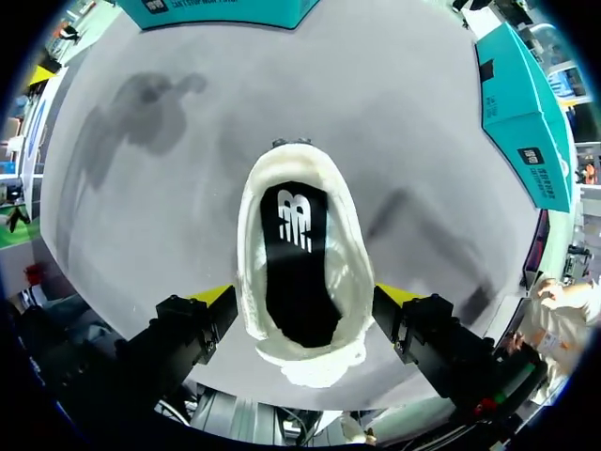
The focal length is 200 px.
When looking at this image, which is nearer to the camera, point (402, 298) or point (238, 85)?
point (402, 298)

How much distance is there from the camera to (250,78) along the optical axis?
20.0 centimetres

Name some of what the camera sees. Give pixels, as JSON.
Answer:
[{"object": "shoe", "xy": [349, 273]}]

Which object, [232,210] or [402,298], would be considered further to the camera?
[232,210]

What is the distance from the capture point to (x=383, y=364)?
0.252m

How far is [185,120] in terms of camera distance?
20.0cm

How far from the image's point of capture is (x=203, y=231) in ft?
0.706

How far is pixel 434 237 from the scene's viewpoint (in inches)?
9.21

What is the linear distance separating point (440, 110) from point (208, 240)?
1.211 feet

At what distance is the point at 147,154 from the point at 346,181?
26.6 centimetres

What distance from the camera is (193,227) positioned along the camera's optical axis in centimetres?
21.4

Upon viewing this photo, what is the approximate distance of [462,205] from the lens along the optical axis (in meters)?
0.233

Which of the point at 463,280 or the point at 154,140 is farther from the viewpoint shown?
the point at 463,280

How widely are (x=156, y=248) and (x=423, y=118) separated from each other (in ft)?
1.337

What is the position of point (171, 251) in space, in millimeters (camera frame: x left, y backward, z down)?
(174, -215, 46)

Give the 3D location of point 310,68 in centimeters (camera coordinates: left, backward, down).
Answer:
(-0.7, -20.2, -18.8)

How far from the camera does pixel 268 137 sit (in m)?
0.209

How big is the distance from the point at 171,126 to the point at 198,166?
78 millimetres
